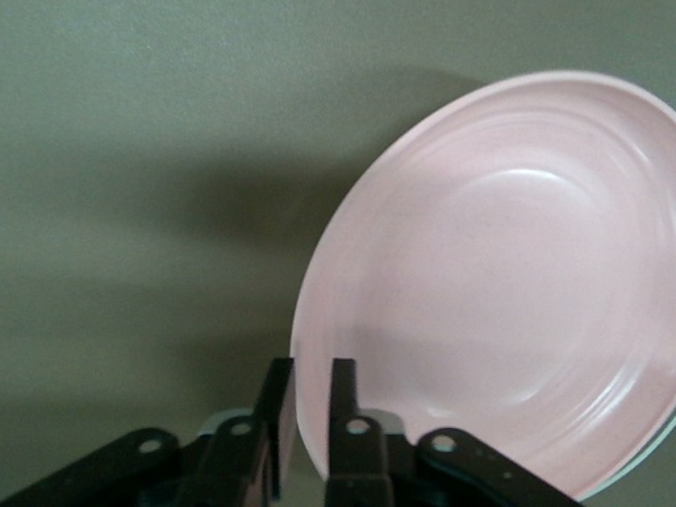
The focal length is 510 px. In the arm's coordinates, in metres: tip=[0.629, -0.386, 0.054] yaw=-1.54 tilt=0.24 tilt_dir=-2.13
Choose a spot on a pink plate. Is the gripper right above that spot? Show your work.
Pink plate: pixel (520, 273)
Spot straight below the gripper: (307, 367)
Offset right in the image ≈ 0.087 m
Offset up in the image ≈ 0.022 m
Image right, in the arm's axes = (cos(yaw), sin(yaw)) = (cos(-1.54), sin(-1.54)) = (0.031, -1.000)
Image up, in the arm's axes = (-sin(yaw), cos(yaw)) = (1.000, 0.031)
Move = offset right · image right + offset up · image up = 0.087 · (0.031, -1.000) + 0.022 · (1.000, 0.031) = (0.025, -0.086) m
New position = tip + move = (0.629, -0.386) + (0.025, -0.086) = (0.654, -0.472) m
Length of the move = √(0.025² + (-0.086)²) = 0.090 m
Lined up (within 0.02 m)? 0.090 ≥ 0.02, so no
